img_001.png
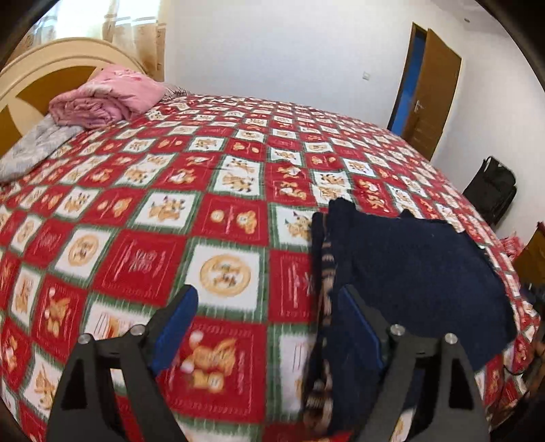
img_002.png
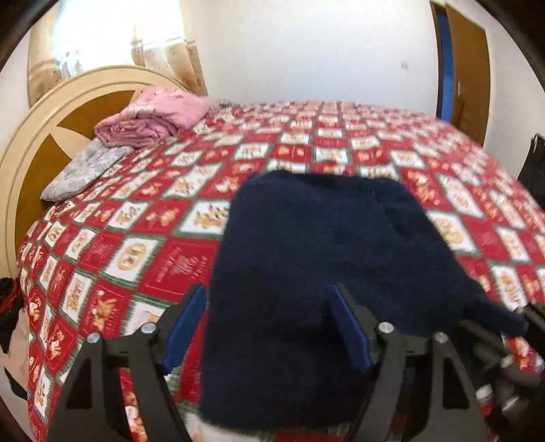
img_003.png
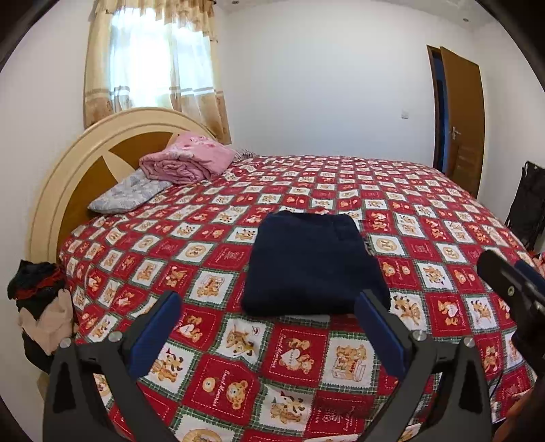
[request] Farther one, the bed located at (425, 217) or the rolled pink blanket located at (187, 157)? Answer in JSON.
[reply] {"value": "rolled pink blanket"}
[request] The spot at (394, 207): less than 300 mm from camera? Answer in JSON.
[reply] {"value": false}
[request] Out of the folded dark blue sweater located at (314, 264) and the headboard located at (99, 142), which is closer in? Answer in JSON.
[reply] {"value": "folded dark blue sweater"}
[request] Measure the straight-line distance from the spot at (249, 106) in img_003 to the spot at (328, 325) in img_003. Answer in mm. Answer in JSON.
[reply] {"value_mm": 2344}
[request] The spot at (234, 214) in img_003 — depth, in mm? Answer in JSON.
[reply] {"value_mm": 661}
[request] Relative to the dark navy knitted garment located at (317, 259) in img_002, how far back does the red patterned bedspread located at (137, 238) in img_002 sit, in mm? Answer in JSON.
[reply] {"value_mm": 128}
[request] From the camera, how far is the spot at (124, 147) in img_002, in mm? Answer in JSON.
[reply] {"value_mm": 740}
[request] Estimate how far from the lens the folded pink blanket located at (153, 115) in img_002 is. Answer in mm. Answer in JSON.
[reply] {"value_mm": 708}
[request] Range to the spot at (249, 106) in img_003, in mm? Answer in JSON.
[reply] {"value_mm": 2019}
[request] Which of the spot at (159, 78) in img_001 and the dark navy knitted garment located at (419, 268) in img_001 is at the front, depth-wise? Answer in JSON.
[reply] {"value": "dark navy knitted garment located at (419, 268) in img_001"}
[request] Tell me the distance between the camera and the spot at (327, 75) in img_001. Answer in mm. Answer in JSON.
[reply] {"value_mm": 1587}
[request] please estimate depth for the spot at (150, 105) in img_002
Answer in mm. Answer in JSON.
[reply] {"value_mm": 706}
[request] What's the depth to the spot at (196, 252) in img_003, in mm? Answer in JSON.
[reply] {"value_mm": 488}
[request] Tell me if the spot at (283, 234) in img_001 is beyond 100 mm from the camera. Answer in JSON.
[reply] {"value": true}
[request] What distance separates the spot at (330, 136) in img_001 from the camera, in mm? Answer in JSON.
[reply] {"value_mm": 659}
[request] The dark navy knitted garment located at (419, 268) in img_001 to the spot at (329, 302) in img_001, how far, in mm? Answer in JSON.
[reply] {"value_mm": 156}
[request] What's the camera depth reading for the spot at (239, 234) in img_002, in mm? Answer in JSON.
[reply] {"value_mm": 180}
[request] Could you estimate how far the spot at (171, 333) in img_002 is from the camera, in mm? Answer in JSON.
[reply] {"value_mm": 66}
